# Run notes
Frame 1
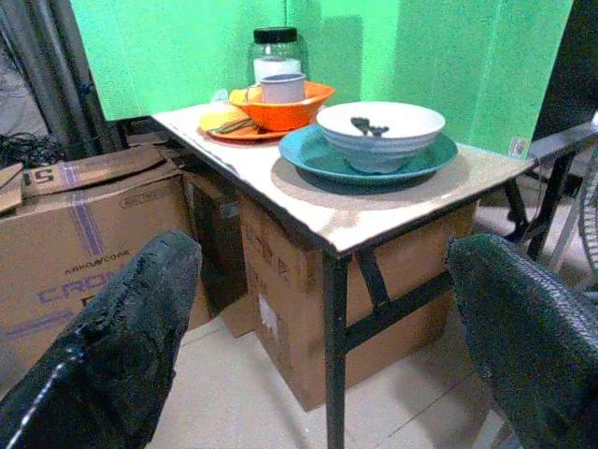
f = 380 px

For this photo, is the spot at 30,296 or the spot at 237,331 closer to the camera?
The spot at 30,296 is the nearer one.
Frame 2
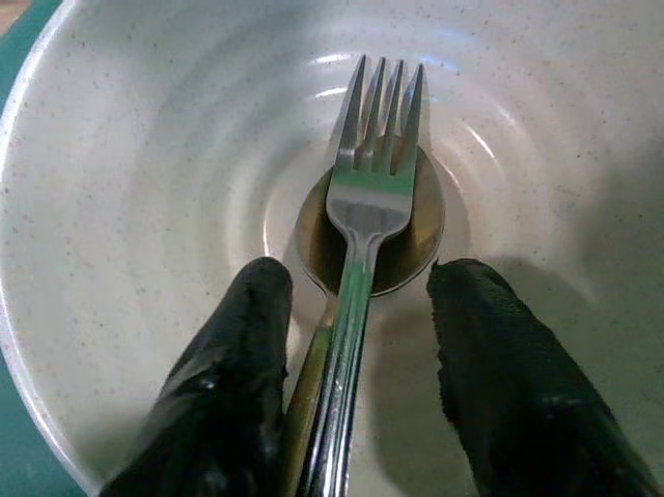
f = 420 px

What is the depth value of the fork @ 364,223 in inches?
About 5.3 inches from the camera.
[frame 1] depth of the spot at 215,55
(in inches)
Around 31.7 inches.
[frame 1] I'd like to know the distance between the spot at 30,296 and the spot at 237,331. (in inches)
The distance is about 20.3 inches.
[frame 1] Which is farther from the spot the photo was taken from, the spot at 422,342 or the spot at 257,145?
The spot at 422,342 is the farther one.
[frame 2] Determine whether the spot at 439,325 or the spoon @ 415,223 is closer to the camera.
The closer one is the spot at 439,325.
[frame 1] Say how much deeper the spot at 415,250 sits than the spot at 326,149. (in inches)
About 10.3 inches further away.
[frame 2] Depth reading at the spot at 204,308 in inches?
Approximately 4.8 inches.
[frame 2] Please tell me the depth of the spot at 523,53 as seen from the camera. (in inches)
Looks like 5.0 inches.
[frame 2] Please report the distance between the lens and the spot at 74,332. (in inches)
Somewhere near 3.7 inches.
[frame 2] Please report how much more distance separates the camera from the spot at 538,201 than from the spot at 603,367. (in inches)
My estimate is 0.9 inches.
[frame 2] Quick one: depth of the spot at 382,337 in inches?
The spot at 382,337 sits about 4.8 inches away.
